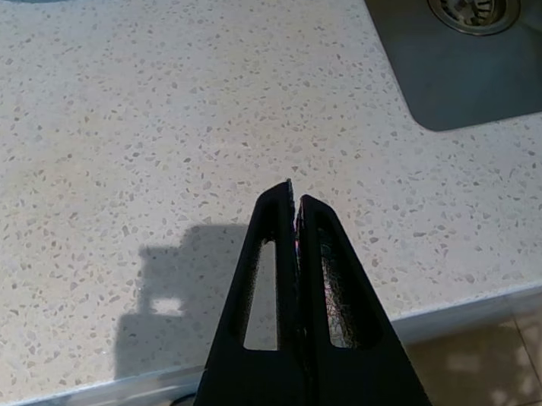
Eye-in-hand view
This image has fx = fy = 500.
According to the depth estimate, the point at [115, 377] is 23.3 centimetres from the camera.
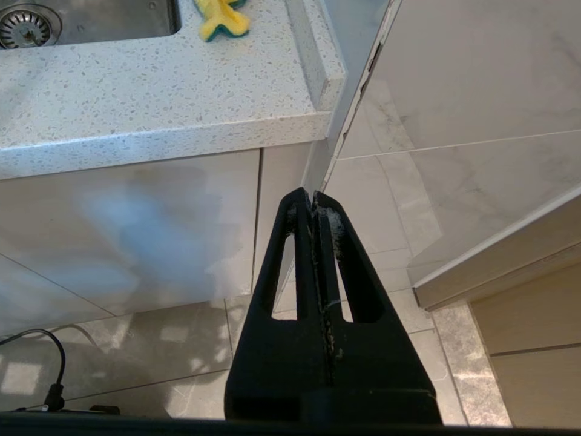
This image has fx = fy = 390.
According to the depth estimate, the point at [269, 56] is 31.0 centimetres from the camera.
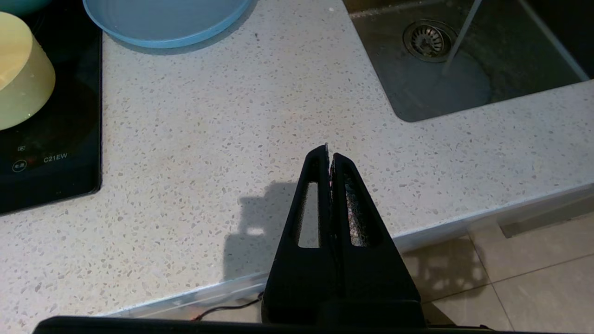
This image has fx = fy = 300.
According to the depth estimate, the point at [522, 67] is 58.0 centimetres from the camera.
